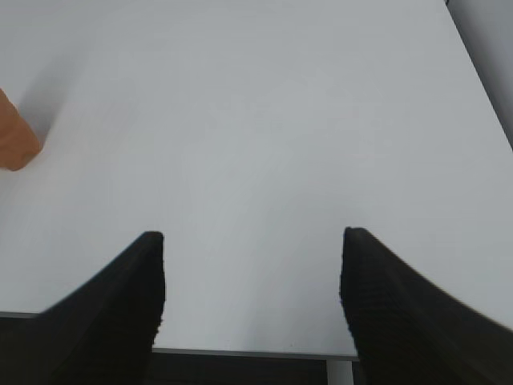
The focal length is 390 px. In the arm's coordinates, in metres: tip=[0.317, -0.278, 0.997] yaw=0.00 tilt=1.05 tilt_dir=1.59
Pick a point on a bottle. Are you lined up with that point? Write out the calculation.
Bottle: at (14, 140)
Spot straight below the gripper: below the picture
Error right in the picture ≈ -0.260 m
Error up in the picture ≈ 0.238 m
Picture right, in the arm's axes = (cos(yaw), sin(yaw)) = (cos(0.00), sin(0.00)) = (1.000, 0.000)
Picture up, in the arm's axes = (-sin(yaw), cos(yaw)) = (0.000, 1.000)
Move = error right × picture right + error up × picture up = -0.260 × (1.000, 0.000) + 0.238 × (0.000, 1.000) = (-0.260, 0.238) m
Goal = tip + move = (0.317, -0.278) + (-0.260, 0.238) = (0.057, -0.040) m
Length of the move = √((-0.260)² + 0.238²) = 0.352 m
Lined up (within 0.02 m)? 0.352 ≥ 0.02, so no
